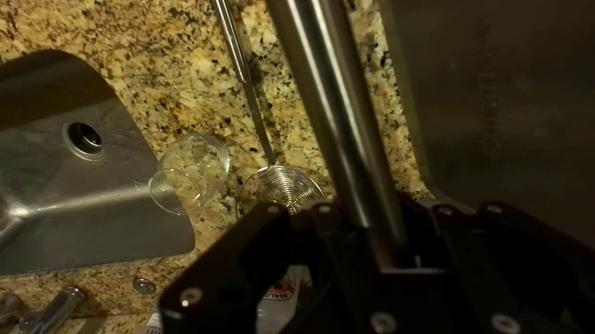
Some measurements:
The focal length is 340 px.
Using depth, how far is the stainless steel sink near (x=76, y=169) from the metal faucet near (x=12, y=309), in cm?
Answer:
36.6
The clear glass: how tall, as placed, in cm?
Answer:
5.6
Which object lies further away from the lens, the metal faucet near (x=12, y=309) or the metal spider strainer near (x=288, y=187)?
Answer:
metal faucet
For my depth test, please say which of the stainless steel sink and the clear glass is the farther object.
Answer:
stainless steel sink
